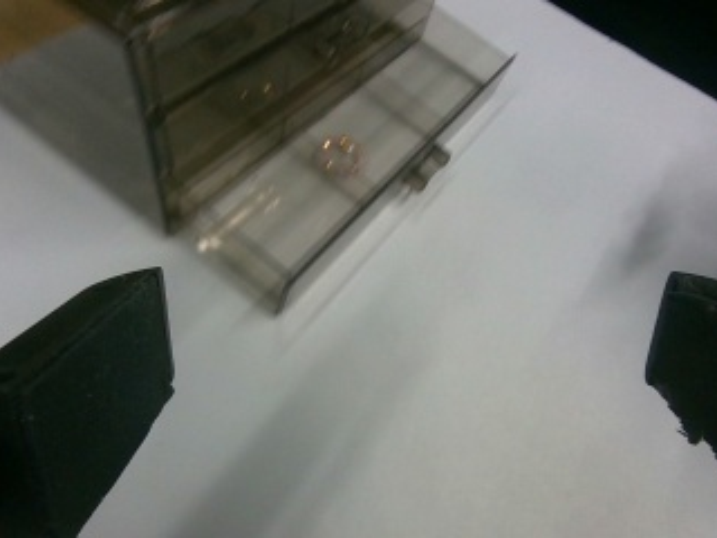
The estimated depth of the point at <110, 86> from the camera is 160 millimetres.
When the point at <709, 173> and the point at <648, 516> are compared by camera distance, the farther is the point at <709, 173>.
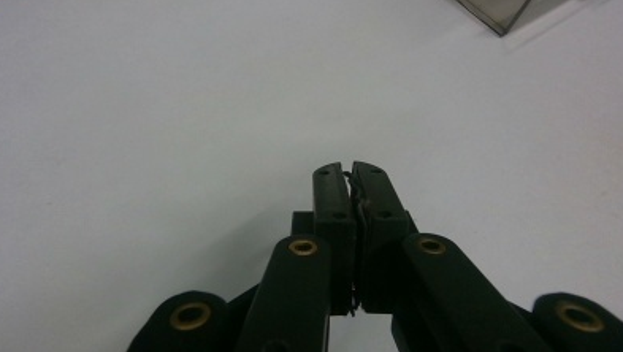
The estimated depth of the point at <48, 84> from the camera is 178 millimetres.
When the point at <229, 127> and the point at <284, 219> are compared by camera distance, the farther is the point at <229, 127>.
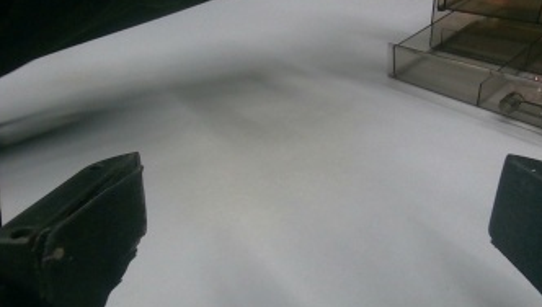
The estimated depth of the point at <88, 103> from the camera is 365 millimetres.
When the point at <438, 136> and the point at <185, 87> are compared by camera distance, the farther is the point at <185, 87>.
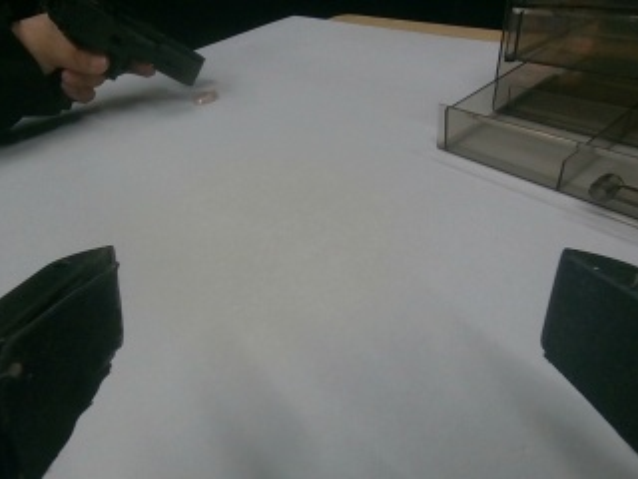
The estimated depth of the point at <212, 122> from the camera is 369 millimetres.
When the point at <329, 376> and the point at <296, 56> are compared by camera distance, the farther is the point at <296, 56>.
